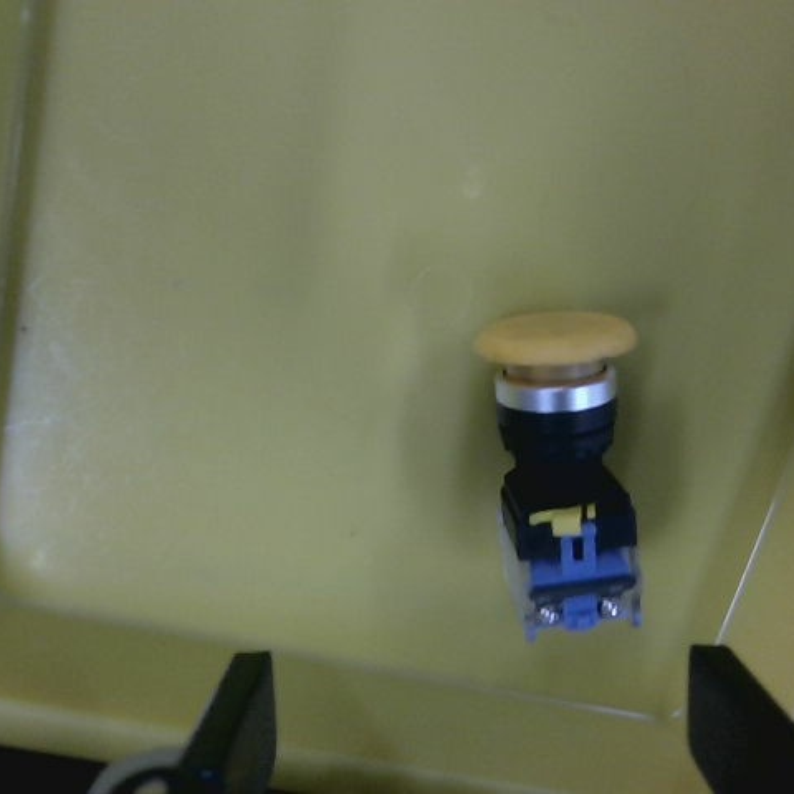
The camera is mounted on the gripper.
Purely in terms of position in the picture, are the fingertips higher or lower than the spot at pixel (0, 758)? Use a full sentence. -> In the picture, the fingertips appear higher than the spot at pixel (0, 758).
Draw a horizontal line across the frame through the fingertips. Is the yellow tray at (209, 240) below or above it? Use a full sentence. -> In the frame, the yellow tray at (209, 240) is above the fingertips.
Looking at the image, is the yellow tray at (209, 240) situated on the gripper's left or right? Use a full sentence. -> For alignment with the yellow tray, the direction of travel is left.
